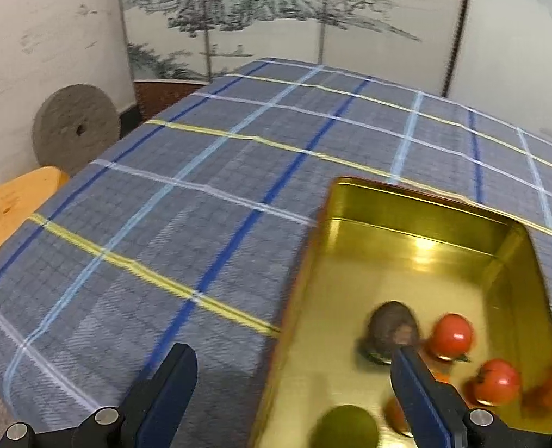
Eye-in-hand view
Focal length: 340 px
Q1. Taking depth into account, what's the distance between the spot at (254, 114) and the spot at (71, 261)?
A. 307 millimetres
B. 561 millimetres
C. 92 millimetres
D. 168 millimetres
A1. A

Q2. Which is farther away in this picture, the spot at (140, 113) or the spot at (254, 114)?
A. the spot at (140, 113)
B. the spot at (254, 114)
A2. A

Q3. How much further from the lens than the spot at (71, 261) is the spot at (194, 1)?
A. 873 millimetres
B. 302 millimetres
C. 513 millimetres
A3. A

